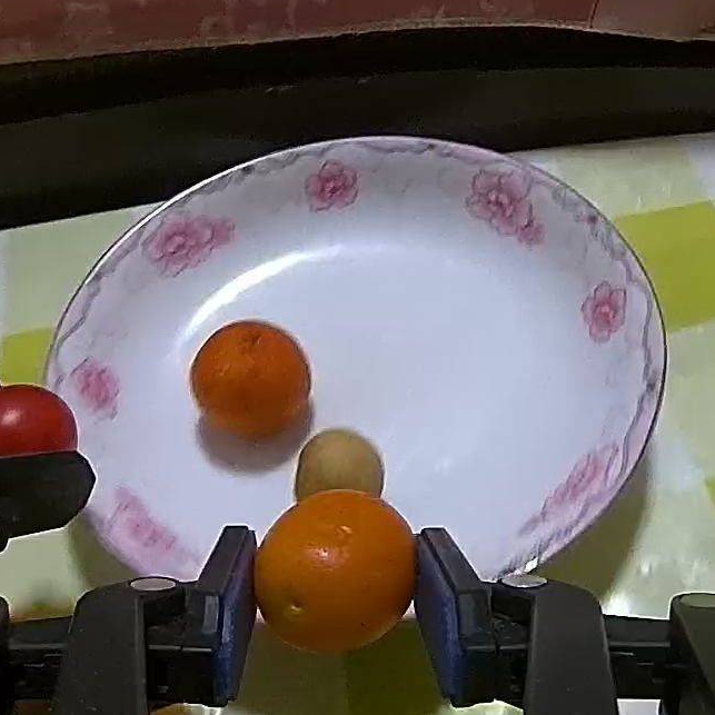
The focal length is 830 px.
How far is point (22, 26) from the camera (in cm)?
29.7
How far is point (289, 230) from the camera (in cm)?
30.2
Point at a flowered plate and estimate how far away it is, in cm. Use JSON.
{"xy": [474, 319], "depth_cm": 27.1}
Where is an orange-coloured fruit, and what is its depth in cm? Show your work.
Pixel: (337, 560)
Edges: (334, 489), (334, 652)
Apparent size = 652 − 489 = 163 px
Actual size ≈ 2.9 cm
Depth = focal length × actual size ÷ apparent size = 830 × 2.9 ÷ 163 = 14.8 cm
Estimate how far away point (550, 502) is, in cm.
20.9
